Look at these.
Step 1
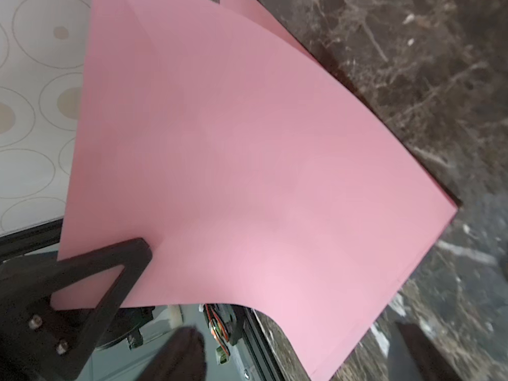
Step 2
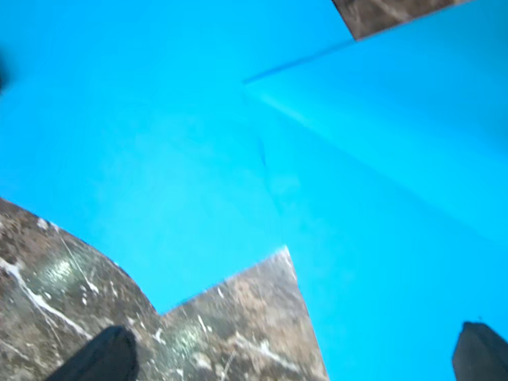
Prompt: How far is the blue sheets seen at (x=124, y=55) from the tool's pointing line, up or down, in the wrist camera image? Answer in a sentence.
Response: Seen from the wrist camera, the blue sheets seen at (x=124, y=55) sit off the gripper axis vertically, at 5.1 centimeters up.

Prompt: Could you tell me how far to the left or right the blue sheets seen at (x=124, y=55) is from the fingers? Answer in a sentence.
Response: The lateral shift required before the jaws line up with the blue sheets seen at (x=124, y=55) is 8.3 centimeters left.

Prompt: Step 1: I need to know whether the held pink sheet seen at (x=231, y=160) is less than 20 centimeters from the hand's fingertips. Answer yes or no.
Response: Yes.

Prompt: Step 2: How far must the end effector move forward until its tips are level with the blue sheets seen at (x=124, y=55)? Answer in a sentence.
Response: The forward distance from the fingertips along the gripper's pointing direction to the blue sheets seen at (x=124, y=55) is 10.2 centimeters.

